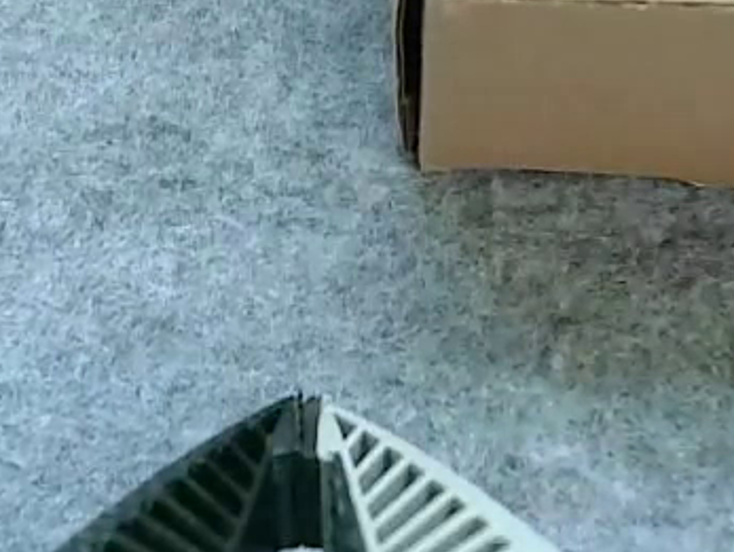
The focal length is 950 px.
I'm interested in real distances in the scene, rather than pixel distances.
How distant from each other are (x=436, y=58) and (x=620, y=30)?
24 mm

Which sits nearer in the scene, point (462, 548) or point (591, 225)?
point (462, 548)

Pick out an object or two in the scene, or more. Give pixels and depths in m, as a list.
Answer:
- box wall [696, 81]: 0.133 m

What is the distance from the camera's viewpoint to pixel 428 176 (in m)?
0.17

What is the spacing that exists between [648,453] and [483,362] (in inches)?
1.18

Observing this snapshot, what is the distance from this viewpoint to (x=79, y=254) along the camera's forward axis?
0.552 ft

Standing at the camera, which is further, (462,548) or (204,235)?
(204,235)

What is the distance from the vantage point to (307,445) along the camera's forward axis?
4.76 inches

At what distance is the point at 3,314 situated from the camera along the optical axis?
0.17 meters

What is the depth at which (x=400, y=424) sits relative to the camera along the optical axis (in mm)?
156

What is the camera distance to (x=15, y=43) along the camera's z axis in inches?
7.19

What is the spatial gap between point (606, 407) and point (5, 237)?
0.355ft

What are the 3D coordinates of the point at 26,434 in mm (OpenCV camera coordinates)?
(-56, 26, 158)

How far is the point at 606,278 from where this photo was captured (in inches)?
6.42

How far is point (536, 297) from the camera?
16.2 cm

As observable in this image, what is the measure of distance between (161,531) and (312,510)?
2.5cm

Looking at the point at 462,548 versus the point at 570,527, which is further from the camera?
the point at 570,527

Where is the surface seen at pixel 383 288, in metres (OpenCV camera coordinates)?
(0.003, 0.002, 0.164)
